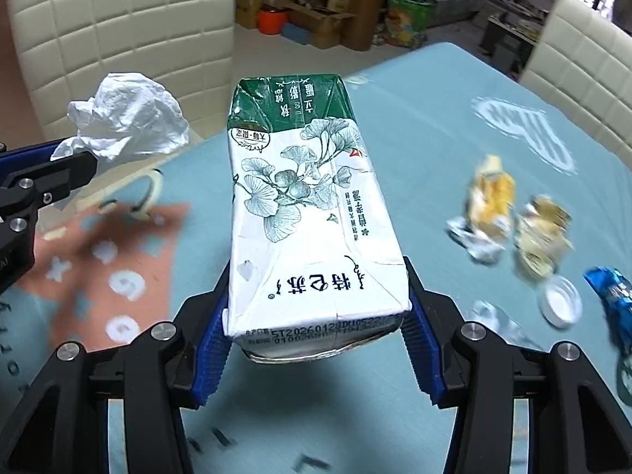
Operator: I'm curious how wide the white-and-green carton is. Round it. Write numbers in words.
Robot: Five centimetres
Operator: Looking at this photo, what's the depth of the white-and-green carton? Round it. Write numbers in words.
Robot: Nine centimetres
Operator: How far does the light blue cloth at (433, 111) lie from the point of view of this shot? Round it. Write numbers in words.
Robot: Thirty-five centimetres
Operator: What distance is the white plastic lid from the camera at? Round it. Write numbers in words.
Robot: Twenty centimetres
